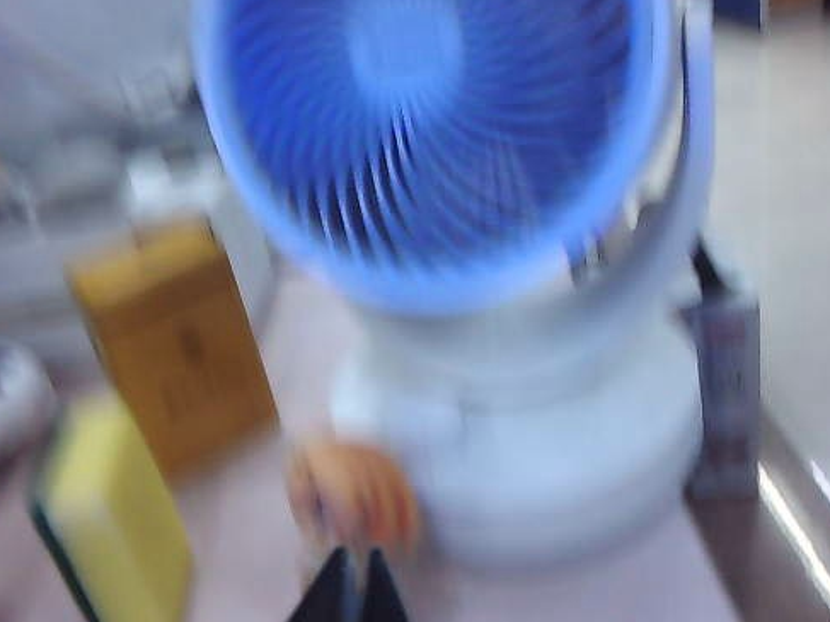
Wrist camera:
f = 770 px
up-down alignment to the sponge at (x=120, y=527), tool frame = down by 0.200 metres
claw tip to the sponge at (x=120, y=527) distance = 0.288 metres
